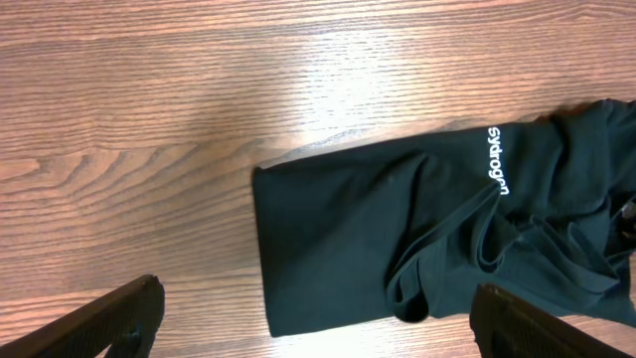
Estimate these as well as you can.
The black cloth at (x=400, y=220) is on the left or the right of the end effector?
right
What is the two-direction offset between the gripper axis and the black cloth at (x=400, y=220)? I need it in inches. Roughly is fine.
3 to the right, then 4 down
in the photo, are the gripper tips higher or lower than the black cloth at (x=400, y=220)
lower
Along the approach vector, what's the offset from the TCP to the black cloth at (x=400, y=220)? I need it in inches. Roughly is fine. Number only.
7
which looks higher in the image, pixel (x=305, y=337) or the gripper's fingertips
the gripper's fingertips
